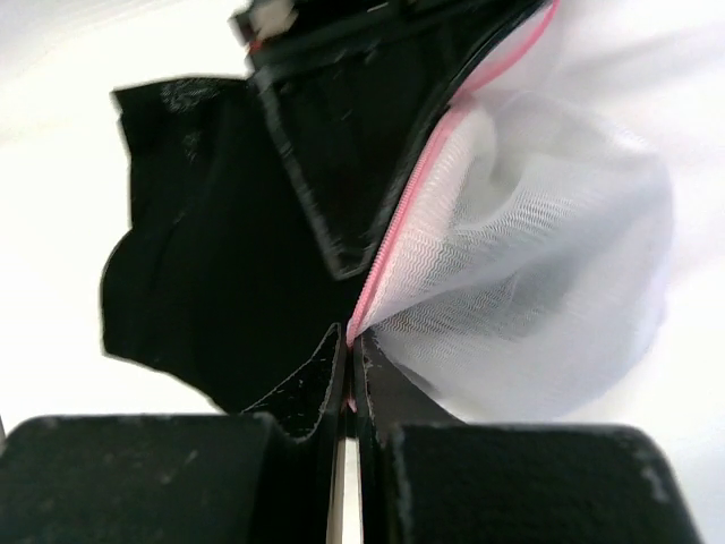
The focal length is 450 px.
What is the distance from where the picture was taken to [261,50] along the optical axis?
12.7 cm

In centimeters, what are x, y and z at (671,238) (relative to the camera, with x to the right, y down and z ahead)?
(17.0, -2.1, 24.2)

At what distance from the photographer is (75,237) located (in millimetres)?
272

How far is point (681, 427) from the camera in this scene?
0.242 metres

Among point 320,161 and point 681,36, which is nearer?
point 320,161

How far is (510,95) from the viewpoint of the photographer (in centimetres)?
24.5

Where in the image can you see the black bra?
(194, 261)

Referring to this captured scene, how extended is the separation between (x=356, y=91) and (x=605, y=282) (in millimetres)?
166

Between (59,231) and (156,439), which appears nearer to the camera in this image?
(156,439)

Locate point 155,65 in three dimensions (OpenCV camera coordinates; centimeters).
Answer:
(-12.9, -13.2, 27.4)

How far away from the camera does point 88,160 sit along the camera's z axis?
0.274 meters

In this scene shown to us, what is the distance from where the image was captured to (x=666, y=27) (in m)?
0.252

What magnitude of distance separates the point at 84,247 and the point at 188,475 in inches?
11.40

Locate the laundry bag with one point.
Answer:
(532, 261)

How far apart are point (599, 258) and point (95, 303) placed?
0.288 metres

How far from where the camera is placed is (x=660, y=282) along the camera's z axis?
240mm

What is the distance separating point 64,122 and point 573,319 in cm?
32.3

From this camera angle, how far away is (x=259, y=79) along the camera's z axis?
133 millimetres
